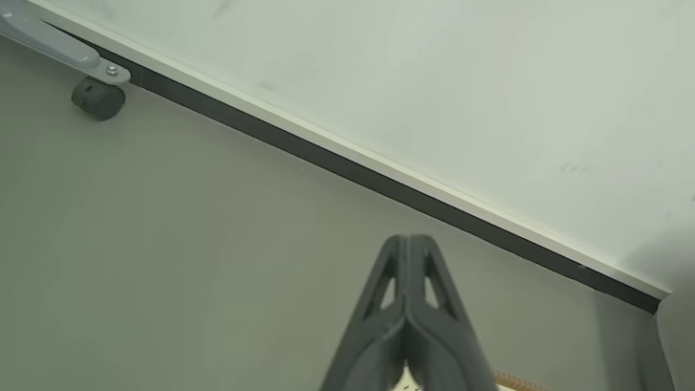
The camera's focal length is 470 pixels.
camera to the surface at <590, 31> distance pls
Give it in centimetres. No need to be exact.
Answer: Approx. 56 cm.
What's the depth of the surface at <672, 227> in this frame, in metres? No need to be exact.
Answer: Approx. 0.69 m.
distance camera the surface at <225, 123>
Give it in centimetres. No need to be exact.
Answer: Approx. 77 cm.
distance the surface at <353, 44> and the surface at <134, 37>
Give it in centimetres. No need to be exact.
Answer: Approx. 32 cm.
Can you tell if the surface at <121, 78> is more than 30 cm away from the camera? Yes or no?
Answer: Yes.
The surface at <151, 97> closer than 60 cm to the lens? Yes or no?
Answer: No.
